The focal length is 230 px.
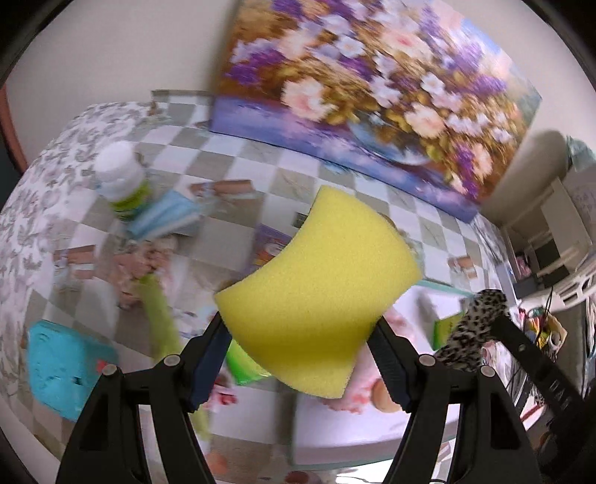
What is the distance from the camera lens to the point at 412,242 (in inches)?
13.56

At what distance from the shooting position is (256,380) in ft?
0.68

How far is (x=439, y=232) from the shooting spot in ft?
1.24

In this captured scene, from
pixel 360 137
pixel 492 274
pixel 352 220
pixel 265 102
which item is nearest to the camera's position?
pixel 352 220

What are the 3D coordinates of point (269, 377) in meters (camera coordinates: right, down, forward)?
(-0.028, 0.127, 0.212)

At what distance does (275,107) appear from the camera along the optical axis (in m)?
0.32

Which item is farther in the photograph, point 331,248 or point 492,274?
point 492,274

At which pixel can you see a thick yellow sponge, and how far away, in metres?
[317,294], 0.099 metres

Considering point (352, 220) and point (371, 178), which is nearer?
point (352, 220)

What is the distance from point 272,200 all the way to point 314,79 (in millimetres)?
210

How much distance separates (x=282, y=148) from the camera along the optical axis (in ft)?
1.21

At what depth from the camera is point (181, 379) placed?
66 millimetres

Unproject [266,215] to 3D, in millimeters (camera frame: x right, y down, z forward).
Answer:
(-41, -54, 298)

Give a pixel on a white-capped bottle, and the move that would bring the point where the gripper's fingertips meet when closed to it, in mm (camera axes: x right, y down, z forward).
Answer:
(119,174), offset (-184, -119, 43)

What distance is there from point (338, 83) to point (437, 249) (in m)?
0.33

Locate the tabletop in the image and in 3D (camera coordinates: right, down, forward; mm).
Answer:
(261, 156), at (-59, -164, 348)

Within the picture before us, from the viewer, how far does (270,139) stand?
0.36 m

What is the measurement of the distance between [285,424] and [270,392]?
41 mm

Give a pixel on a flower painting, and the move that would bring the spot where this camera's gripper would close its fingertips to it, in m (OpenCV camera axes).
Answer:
[373, 92], offset (0.122, -0.294, 0.151)

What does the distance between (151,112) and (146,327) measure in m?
0.44

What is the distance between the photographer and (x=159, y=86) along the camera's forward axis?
346 millimetres
